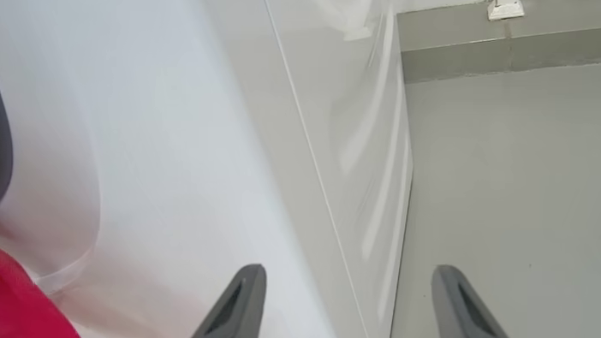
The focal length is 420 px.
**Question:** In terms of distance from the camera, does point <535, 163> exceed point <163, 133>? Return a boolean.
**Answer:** true

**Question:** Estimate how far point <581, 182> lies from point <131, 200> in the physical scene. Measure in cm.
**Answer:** About 60.4 centimeters.

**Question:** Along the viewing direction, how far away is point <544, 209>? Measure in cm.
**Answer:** It's 55.8 centimeters away.

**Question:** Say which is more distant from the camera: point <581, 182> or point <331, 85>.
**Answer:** Point <581, 182> is the farther one.

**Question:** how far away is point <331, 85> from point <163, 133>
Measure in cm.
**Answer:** 12.9 centimeters or so.

